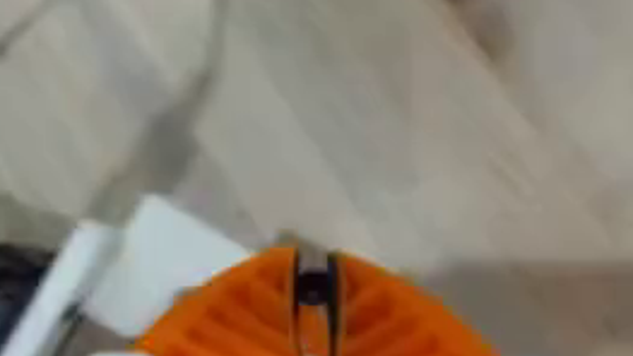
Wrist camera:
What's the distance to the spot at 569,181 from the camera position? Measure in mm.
410
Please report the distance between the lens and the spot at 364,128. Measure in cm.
42.6
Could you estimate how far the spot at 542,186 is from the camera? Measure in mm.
411
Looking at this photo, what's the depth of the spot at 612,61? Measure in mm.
413
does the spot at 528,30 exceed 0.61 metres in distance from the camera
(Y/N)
N
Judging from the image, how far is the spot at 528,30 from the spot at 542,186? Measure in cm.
7.4
